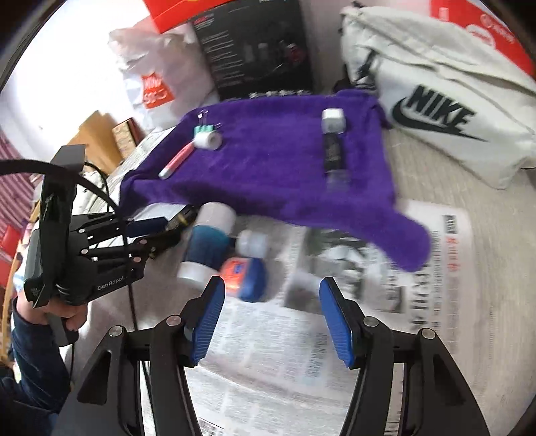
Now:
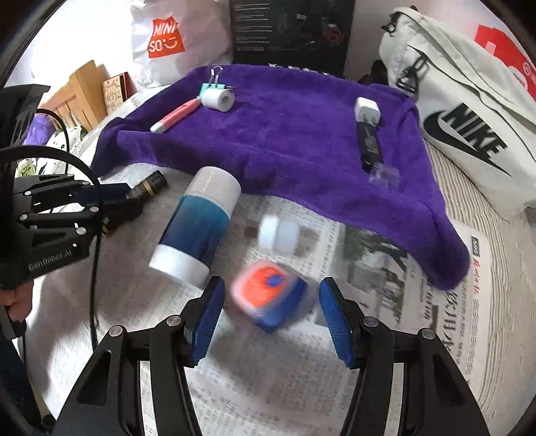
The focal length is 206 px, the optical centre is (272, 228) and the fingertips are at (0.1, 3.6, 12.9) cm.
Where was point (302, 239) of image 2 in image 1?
[271, 244]
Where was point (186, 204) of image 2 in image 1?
[197, 231]
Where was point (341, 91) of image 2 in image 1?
[310, 107]
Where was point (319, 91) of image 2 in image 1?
[290, 112]
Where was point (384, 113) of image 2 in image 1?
[349, 117]
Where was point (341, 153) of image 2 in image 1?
[306, 167]
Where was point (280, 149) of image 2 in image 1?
[254, 176]
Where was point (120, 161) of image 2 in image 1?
[140, 203]
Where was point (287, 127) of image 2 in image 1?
[262, 153]
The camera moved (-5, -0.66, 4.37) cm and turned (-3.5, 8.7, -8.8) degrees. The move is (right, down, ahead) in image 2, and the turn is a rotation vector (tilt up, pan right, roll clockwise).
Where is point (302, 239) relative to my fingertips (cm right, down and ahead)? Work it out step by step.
Same point in image 1: (271, 244)
Lens distortion: small
With the camera's turn undone = (271, 244) rotated by (3.5, -8.7, 8.8) degrees = (238, 229)
Disparity in x = 238 - 302 = -64 px
Pixels from centre = 238 - 272 = -34 px
Depth = (focal length * move right - pixels from centre * move ahead) / disparity = (206 * (-5) - (-34) * 4.37) / (-64) = (-1030 - (-148.58)) / (-64) = -881.42 / (-64) = 13.8 cm
Right of the camera = (x - centre x) * depth / focal length = (302 - 272) * 13.8 / 206 = 2.0 cm
Down from the camera = (y - centre y) * depth / focal length = (239 - 228) * 13.8 / 206 = 0.7 cm
From the fingertips = (right, down, depth) - fingertips = (2.0, 0.7, 13.8) - (0.1, 3.6, 12.9) = (1.9, -2.9, 0.9) cm
Between the fingers? no
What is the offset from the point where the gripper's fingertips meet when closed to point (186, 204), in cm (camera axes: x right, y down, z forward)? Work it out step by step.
Same point in image 1: (197, 231)
Lens distortion: too large to triangulate
Depth ≈ 11.7 cm
Right of the camera ≈ -5.2 cm
Down from the camera ≈ -1.5 cm
From the fingertips = (right, down, depth) - fingertips = (-5.2, -1.5, 11.7) - (0.1, 3.6, 12.9) = (-5.3, -5.1, -1.2) cm
Between the fingers? no
